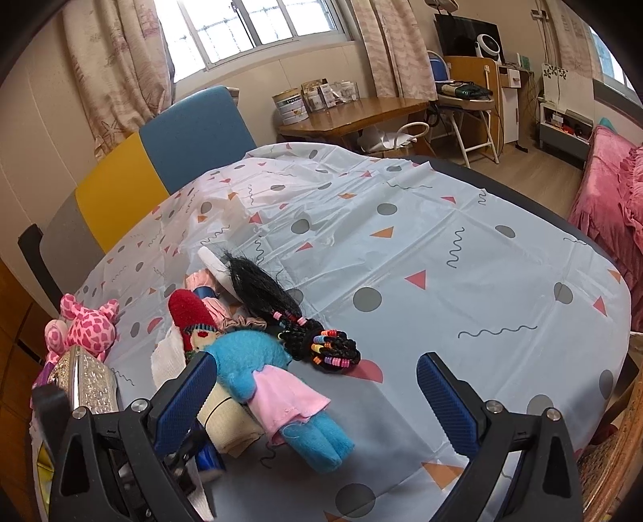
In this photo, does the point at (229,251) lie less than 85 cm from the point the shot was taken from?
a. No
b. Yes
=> b.
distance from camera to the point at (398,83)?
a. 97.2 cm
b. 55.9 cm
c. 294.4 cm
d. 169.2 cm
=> a.
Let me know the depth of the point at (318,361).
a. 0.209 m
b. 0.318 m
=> a.
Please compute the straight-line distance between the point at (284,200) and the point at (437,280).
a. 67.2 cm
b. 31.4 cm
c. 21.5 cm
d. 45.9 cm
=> b.
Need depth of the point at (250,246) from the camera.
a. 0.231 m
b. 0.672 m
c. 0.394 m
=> c.
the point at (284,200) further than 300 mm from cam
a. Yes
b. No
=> a.
